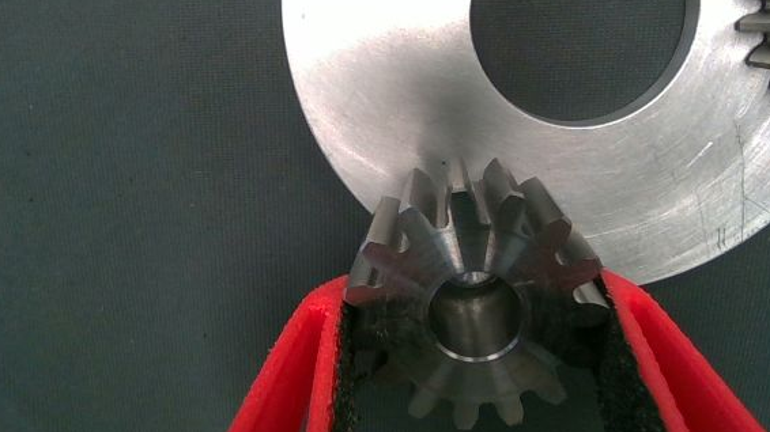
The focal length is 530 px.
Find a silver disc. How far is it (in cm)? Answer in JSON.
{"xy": [674, 178], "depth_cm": 12.6}
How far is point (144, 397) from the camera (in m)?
0.16
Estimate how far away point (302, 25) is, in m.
0.12
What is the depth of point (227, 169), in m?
0.14
